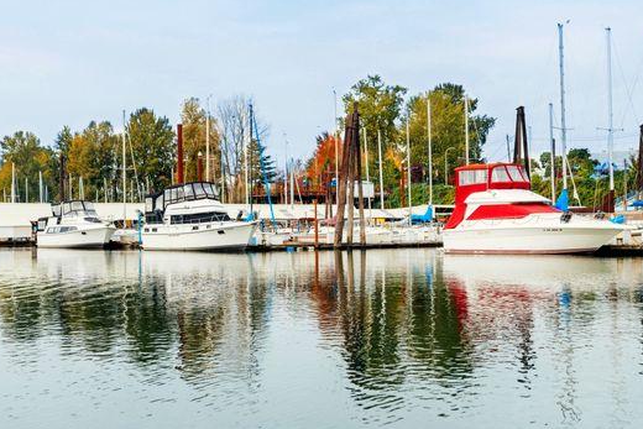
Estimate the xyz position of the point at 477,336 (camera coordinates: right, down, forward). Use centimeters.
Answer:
(404, 316, 1994)

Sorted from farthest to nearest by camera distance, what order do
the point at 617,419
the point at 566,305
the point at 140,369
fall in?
the point at 566,305, the point at 140,369, the point at 617,419

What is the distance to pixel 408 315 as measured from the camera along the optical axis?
78.1 ft

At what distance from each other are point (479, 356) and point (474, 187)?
37127 millimetres

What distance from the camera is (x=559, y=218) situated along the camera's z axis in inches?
1906

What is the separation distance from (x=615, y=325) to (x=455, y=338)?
4940mm

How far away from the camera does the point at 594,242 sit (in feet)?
155

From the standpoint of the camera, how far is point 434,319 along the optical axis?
2298 centimetres

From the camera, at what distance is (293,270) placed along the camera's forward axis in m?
42.3

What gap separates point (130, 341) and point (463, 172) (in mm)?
38034

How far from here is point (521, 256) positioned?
1957 inches

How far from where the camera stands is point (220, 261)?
50.1 meters

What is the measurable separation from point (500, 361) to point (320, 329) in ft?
20.1

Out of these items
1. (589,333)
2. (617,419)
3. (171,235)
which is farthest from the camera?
(171,235)

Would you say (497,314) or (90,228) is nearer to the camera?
(497,314)

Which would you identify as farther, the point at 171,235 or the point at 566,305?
the point at 171,235

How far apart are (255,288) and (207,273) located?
336 inches

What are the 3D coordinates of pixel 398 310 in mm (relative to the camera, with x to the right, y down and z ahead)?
(2499, 3119, 24923)

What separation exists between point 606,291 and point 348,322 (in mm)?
11824

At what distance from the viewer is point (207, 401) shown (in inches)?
560

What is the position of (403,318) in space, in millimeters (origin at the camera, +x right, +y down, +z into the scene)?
(2483, 3138, 23282)

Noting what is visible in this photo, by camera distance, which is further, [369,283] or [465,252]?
[465,252]

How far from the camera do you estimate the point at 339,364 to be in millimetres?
17069
